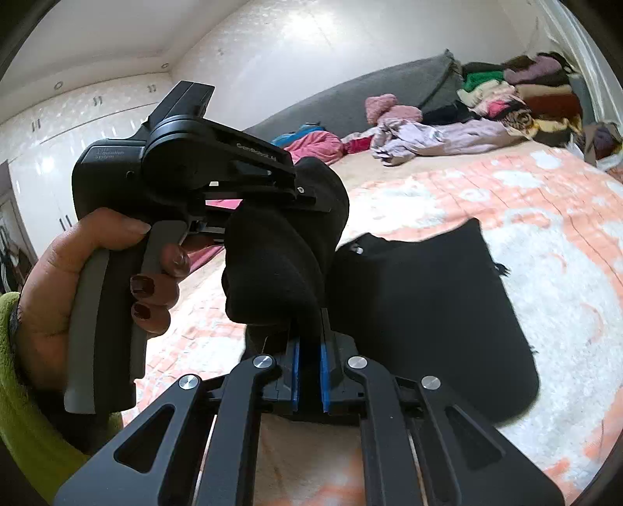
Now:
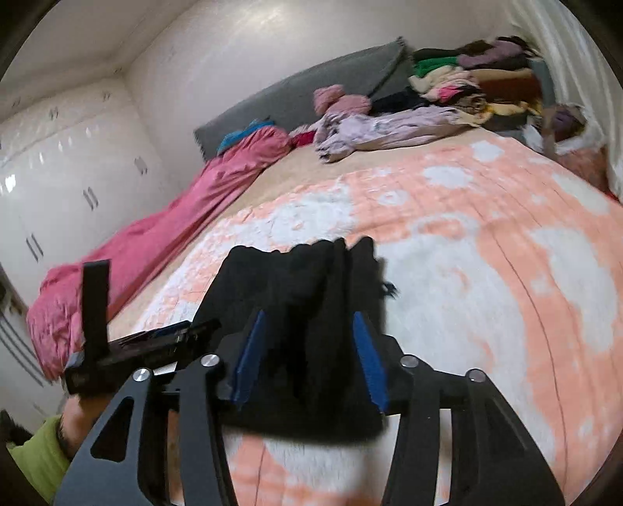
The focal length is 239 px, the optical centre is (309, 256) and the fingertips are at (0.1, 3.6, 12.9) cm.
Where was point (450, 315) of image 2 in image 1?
[560, 289]
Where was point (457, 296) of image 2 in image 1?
[560, 274]
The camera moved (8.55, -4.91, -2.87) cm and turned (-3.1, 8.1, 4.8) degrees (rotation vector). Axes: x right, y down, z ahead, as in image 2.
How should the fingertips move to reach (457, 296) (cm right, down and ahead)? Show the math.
Match in image 1: (560, 274)
Lens distortion: too large to triangulate
Estimated depth ≈ 19.5 cm
Right of the camera ≈ 14.2 cm
Down from the camera ≈ 3.9 cm
From the fingertips = (right, down, depth) - fingertips = (14.2, 3.9, 19.5) - (0.1, 3.6, 12.9) = (14.1, 0.3, 6.6) cm
Would the fingertips close on that exact spot? no
